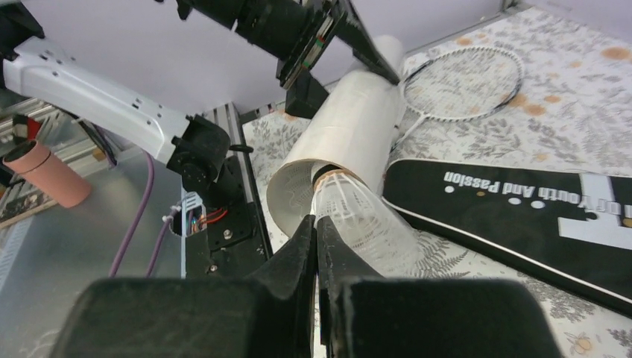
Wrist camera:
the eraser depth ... no eraser in view
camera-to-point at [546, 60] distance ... 58 centimetres
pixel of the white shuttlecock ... [365, 216]
